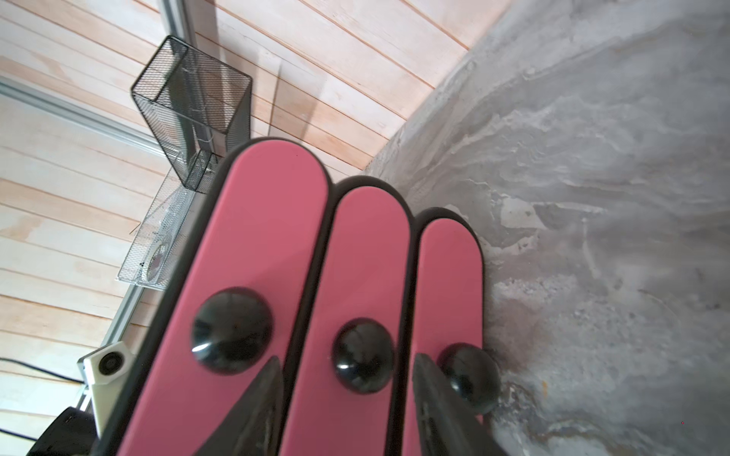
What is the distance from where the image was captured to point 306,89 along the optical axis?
0.485 meters

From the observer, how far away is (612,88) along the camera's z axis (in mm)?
142

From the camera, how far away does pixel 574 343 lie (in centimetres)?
12.5

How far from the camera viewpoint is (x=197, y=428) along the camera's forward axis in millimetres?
94

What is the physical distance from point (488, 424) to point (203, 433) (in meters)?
0.154

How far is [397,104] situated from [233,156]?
40.6 cm

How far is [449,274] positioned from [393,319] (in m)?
0.049

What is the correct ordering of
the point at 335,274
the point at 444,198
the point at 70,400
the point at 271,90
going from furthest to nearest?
the point at 70,400, the point at 271,90, the point at 444,198, the point at 335,274

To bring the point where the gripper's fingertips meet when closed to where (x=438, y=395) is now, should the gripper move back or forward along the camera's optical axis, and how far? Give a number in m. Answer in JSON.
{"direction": "back", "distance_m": 0.026}

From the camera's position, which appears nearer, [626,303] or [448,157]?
[626,303]

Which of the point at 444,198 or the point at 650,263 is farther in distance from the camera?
the point at 444,198

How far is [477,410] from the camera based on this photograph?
12.4 centimetres

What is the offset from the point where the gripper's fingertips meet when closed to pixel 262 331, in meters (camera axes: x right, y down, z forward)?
(-0.036, -0.011, 0.006)

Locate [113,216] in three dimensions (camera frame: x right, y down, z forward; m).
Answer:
(-0.650, -0.023, 0.700)

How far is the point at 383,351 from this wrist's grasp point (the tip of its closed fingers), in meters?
0.026

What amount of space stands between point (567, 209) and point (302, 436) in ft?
0.576

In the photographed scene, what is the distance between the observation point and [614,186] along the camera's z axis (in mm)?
128

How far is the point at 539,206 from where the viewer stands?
0.536 feet

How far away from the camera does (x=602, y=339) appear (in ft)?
0.379

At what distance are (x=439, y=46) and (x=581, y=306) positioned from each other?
1.171 feet

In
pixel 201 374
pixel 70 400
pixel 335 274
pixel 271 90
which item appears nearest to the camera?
pixel 201 374

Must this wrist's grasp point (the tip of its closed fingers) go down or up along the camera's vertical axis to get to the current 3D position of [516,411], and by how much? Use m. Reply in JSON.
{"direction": "down", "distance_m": 0.045}

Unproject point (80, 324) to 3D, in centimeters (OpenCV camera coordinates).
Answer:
(-66.8, 23.1, 63.0)

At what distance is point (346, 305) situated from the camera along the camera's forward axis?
0.127 m

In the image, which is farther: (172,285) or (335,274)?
(335,274)

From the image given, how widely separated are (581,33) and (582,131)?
7.3 cm

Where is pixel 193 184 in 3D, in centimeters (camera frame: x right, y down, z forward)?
(-39.0, -9.5, 63.5)
